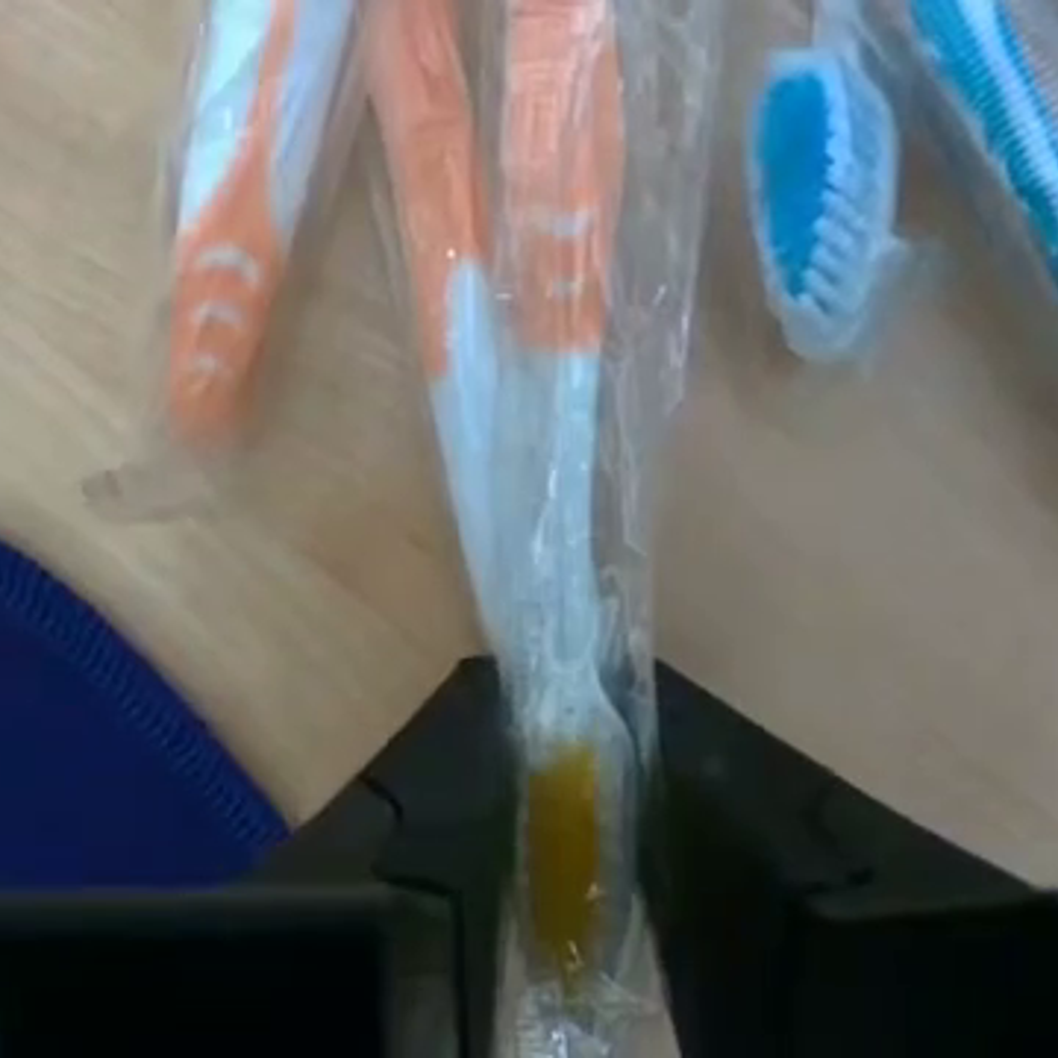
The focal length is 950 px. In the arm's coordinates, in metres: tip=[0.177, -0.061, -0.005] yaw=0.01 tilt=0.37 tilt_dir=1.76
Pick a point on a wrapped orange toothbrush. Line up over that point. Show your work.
Wrapped orange toothbrush: pixel (539, 456)
Spot straight below the gripper: (554, 693)
Gap right in the picture ≈ -0.002 m
Gap up in the picture ≈ 0.026 m
Picture right, in the arm's axes = (cos(yaw), sin(yaw)) = (cos(0.01), sin(0.01)) = (1.000, 0.010)
Picture up, in the arm's axes = (-sin(yaw), cos(yaw)) = (-0.010, 1.000)
Move = gap right * picture right + gap up * picture up = -0.002 * (1.000, 0.010) + 0.026 * (-0.010, 1.000) = (-0.002, 0.026) m
New position = tip + move = (0.177, -0.061) + (-0.002, 0.026) = (0.175, -0.035) m
Distance to move = sqrt((-0.002)^2 + 0.026^2) = 0.026 m
Lined up to begin with (within 0.02 m)? 0.026 >= 0.02, so no
